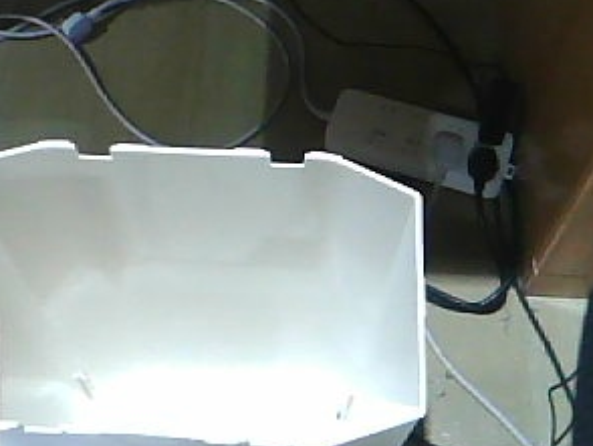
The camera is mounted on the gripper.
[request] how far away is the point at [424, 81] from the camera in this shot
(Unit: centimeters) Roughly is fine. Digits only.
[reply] 127
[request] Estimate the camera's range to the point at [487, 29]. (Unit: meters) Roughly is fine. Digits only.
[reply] 1.30
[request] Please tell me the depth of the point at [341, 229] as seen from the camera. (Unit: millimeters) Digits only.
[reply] 711
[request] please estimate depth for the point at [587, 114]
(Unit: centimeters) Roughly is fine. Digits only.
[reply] 89
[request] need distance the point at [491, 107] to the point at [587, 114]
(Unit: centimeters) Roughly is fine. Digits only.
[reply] 31
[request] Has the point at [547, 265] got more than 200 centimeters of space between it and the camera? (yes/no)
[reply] No
